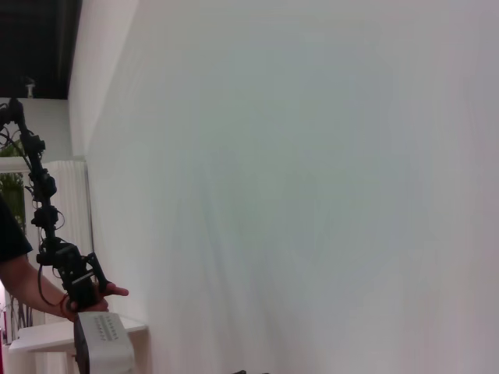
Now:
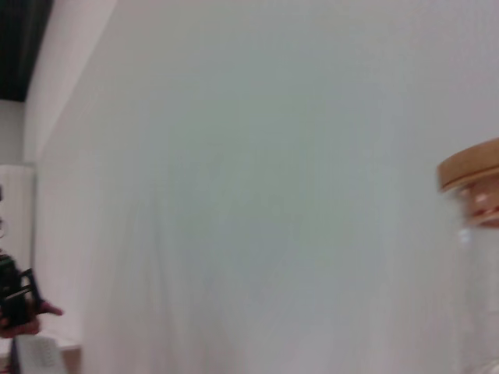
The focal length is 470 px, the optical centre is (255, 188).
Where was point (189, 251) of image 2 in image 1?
[242, 224]
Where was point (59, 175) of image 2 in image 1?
[108, 165]
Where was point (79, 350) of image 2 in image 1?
[146, 330]
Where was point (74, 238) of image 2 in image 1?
[129, 224]
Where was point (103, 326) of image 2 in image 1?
[166, 306]
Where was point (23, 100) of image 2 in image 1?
[65, 98]
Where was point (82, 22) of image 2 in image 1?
[111, 11]
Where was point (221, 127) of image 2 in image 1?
[260, 95]
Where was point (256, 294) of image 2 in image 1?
[315, 261]
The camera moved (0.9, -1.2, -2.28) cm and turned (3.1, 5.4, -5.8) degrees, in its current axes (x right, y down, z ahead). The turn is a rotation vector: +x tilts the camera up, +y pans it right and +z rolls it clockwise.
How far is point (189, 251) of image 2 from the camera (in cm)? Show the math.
Match in image 1: (242, 224)
Lens distortion: small
Without the rotation = (242, 224) rotated by (-3.1, -5.4, 5.8) degrees = (192, 246)
Shift in y = 246 - 251 = -5 px, too small to triangulate
Depth ~ 104.6 cm
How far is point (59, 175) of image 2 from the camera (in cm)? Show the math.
Match in image 1: (108, 165)
Lens distortion: small
Without the rotation = (108, 165) rotated by (-3.1, -5.4, 5.8) degrees = (60, 173)
Shift in y = 173 - 175 = -2 px, too small to triangulate
Depth ~ 242.6 cm
